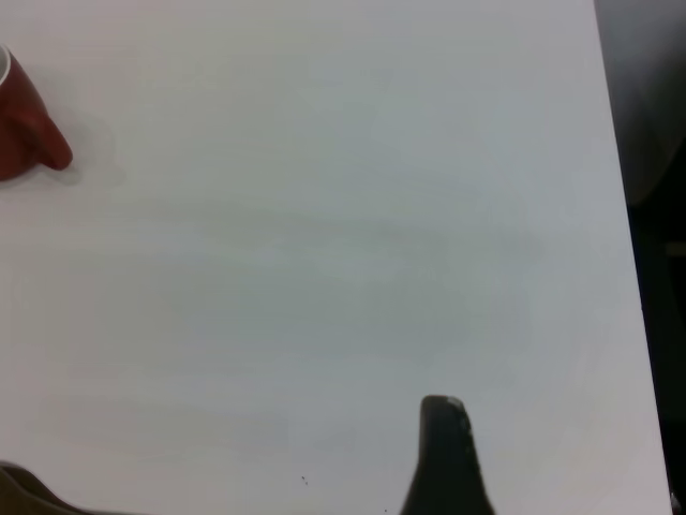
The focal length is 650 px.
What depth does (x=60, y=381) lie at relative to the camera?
46.8 centimetres

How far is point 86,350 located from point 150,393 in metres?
0.06

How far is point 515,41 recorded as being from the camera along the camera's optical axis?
2.166 ft

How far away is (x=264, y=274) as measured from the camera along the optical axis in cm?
51.8

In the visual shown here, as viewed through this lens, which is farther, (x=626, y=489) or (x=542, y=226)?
(x=542, y=226)

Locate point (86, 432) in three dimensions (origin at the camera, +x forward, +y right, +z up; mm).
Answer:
(452, -172, -117)

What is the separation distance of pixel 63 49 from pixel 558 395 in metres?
0.53

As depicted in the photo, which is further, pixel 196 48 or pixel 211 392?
pixel 196 48

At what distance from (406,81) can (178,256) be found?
0.28 metres

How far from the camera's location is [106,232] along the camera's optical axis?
1.733 feet

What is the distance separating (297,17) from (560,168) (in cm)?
29.9

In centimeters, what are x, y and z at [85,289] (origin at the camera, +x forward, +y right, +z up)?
(50.3, -19.3, -2.0)

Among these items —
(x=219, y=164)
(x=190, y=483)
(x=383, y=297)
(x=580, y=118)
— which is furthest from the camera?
(x=580, y=118)

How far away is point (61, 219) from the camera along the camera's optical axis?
1.746ft

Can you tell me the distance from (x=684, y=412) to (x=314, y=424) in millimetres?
502

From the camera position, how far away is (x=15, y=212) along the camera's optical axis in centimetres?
53.3

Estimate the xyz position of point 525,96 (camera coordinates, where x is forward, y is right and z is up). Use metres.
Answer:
(0.625, 0.179, 0.159)

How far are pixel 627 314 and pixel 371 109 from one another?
0.28 m

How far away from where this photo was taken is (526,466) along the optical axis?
1.498ft

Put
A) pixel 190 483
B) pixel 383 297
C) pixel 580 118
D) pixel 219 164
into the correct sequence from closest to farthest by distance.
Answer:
pixel 190 483, pixel 383 297, pixel 219 164, pixel 580 118

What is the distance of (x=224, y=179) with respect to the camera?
56.0cm

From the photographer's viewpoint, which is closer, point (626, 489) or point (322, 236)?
point (626, 489)

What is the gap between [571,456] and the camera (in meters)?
0.46
